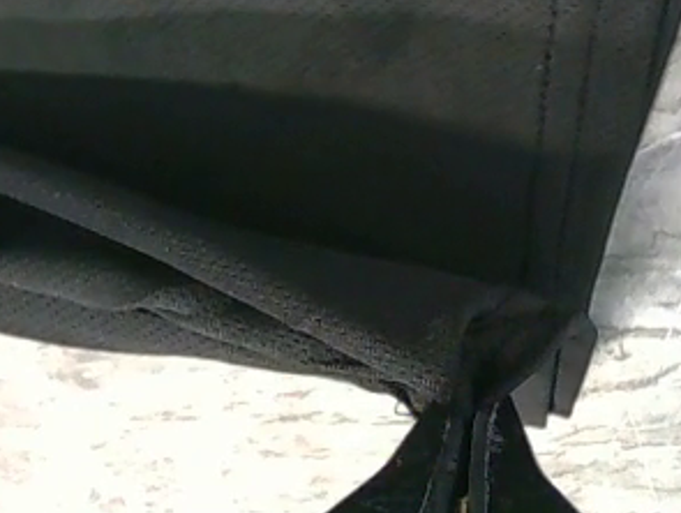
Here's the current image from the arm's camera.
- range delta the point at 56,444 minus the point at 545,377 (cm): 8.4
- deeper object, the point at 174,407 vs the point at 349,190: point at 174,407
- sensor-to-point at 158,197 distance (cm): 20.1
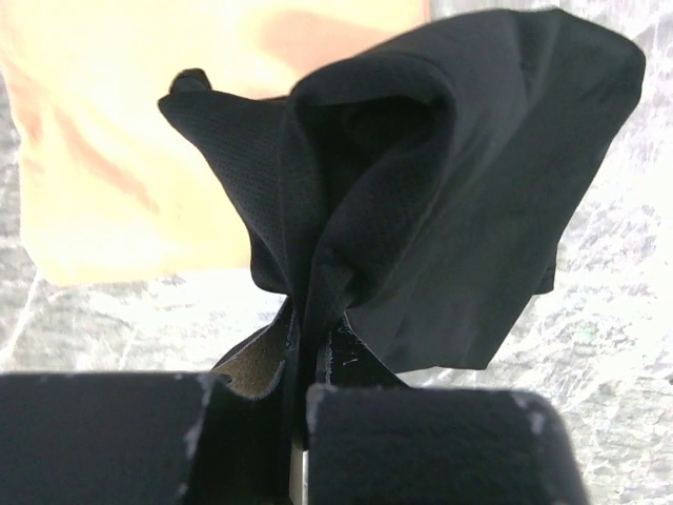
- deeper object, the point at 338,152 vs the point at 134,331: point at 134,331
- sensor-to-point at 432,284 distance (cm): 24.4
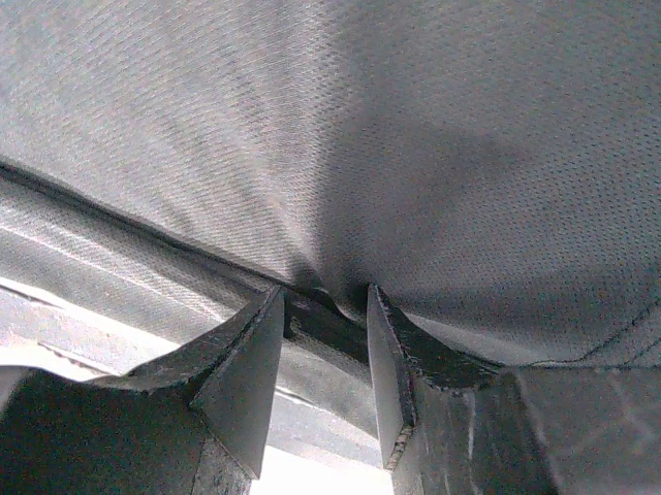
- deeper object, the point at 568,31 vs the point at 228,173: point at 228,173
- sensor-to-point at 551,273 distance (cm): 11.1
